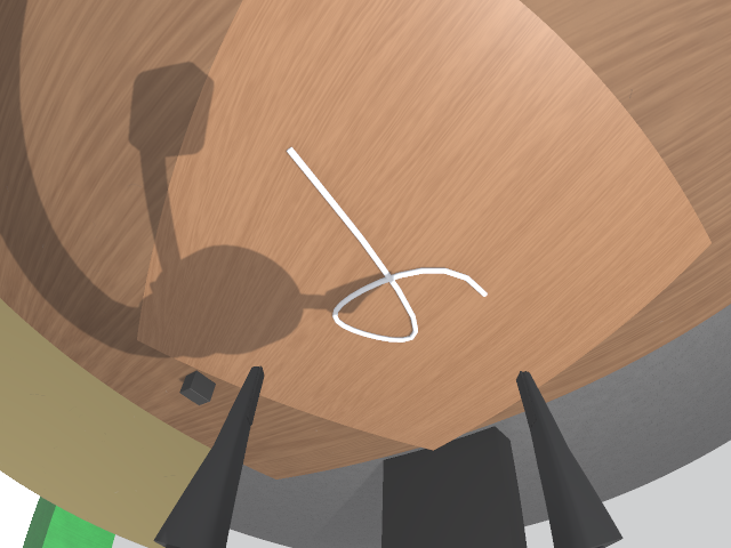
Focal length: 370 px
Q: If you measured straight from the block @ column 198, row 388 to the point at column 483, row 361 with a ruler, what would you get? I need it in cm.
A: As the crow flies, the block @ column 198, row 388 to the point at column 483, row 361 is 26.2 centimetres.
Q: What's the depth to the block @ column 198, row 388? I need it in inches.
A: The block @ column 198, row 388 has a depth from the camera of 12.5 inches.
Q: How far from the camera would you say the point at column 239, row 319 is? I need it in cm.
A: The distance between the lens and the point at column 239, row 319 is 27.5 centimetres.
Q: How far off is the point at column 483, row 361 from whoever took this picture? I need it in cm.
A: The point at column 483, row 361 is at a depth of 29.7 centimetres.
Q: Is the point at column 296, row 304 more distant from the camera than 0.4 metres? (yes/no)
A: No.
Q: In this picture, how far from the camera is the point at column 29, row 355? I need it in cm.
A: The range from the camera to the point at column 29, row 355 is 38.4 centimetres.
